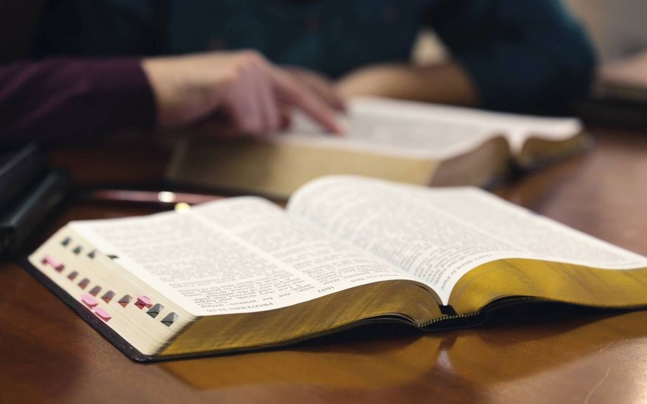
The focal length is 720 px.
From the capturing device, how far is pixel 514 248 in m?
0.55

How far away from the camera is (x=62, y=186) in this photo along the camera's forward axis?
0.74m

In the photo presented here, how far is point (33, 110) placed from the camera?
2.76 feet

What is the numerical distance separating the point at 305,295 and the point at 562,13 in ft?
4.07

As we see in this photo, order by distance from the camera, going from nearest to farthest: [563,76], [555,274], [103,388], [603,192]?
[103,388] < [555,274] < [603,192] < [563,76]

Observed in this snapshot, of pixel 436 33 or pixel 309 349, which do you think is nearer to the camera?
pixel 309 349

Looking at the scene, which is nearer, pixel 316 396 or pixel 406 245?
pixel 316 396

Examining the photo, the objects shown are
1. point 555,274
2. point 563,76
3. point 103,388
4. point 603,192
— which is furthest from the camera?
point 563,76

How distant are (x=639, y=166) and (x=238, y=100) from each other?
0.58 meters

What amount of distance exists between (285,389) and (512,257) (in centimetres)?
20

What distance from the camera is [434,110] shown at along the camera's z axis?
1.12 metres

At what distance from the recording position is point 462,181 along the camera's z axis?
83 cm

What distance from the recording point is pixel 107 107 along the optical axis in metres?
0.87

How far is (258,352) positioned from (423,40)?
8.11ft

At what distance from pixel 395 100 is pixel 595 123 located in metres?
0.37

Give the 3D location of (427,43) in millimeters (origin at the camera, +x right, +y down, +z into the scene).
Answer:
(404, -613, 2768)

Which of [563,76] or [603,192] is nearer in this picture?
[603,192]

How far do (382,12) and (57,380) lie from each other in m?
1.23

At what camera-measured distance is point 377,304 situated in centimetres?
46

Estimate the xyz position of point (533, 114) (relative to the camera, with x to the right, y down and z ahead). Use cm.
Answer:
(42, -18, 143)

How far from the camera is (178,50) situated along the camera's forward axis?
1.34 m

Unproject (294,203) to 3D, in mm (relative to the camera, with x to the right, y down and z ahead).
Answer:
(-28, 2, 671)

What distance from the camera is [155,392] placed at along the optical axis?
0.40m
